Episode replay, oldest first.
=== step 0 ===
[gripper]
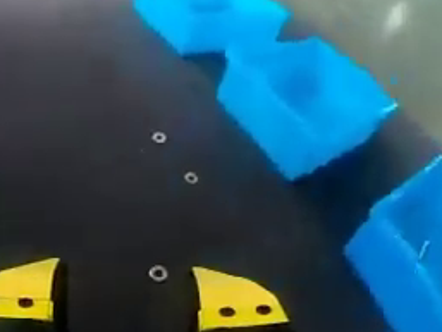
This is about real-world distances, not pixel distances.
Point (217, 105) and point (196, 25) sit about 8 cm from each other.
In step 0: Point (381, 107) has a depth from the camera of 35 cm.
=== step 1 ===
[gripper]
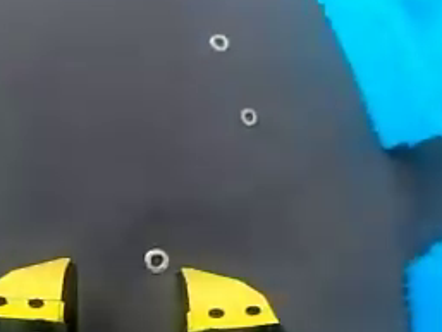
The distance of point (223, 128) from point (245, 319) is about 10 cm.
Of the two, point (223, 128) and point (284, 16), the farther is point (284, 16).
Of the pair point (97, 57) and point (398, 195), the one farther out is point (398, 195).
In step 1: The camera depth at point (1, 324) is 7 cm.
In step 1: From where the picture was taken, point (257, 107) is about 18 cm away.
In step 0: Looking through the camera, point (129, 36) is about 35 cm away.
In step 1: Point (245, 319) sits 9 cm from the camera.
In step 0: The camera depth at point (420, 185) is 30 cm.
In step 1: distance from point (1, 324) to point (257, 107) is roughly 14 cm
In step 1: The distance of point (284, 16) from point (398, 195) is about 12 cm.
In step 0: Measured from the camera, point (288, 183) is 29 cm away.
